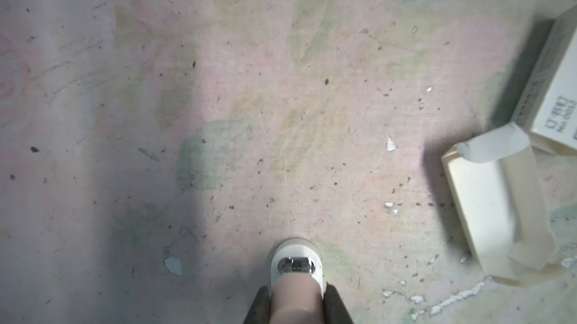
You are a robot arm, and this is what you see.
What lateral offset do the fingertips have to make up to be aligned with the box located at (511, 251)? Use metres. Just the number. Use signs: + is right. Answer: 0.112
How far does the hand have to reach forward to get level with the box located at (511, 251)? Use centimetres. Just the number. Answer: 2.1
